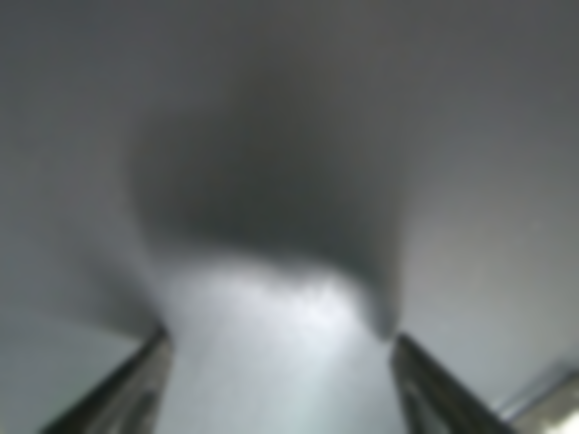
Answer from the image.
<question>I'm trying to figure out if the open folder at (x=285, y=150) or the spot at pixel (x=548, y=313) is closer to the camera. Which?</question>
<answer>the open folder at (x=285, y=150)</answer>
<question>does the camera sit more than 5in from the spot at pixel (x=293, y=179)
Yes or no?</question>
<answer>no</answer>
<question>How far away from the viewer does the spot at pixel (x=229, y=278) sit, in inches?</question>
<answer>3.0in</answer>
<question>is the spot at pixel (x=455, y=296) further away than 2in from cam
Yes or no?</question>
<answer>yes</answer>
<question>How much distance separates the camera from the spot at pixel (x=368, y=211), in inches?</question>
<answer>2.7in</answer>
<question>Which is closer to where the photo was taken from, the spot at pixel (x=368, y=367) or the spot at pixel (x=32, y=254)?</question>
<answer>the spot at pixel (x=32, y=254)</answer>
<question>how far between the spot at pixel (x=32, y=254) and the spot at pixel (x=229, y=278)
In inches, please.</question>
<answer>2.2in</answer>
